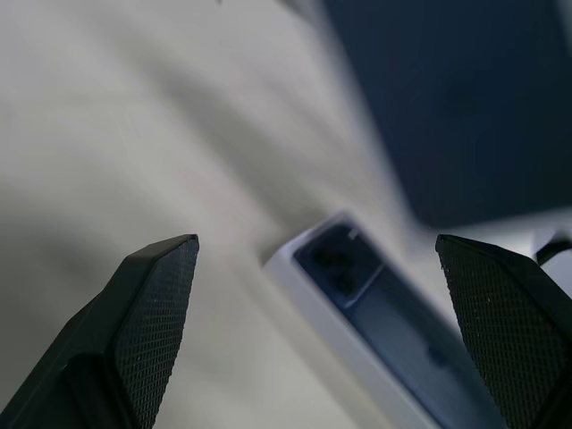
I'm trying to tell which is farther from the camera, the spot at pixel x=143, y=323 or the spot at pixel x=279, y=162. the spot at pixel x=279, y=162
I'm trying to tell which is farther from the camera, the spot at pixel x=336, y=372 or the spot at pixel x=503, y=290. the spot at pixel x=336, y=372
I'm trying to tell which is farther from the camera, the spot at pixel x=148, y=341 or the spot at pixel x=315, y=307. the spot at pixel x=315, y=307
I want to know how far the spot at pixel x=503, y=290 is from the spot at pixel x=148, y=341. 7.3 centimeters
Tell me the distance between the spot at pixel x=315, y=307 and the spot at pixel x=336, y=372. 3.8 centimeters
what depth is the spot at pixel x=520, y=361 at 6.6 centimeters
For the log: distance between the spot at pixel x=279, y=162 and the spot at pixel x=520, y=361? 24.4 centimeters
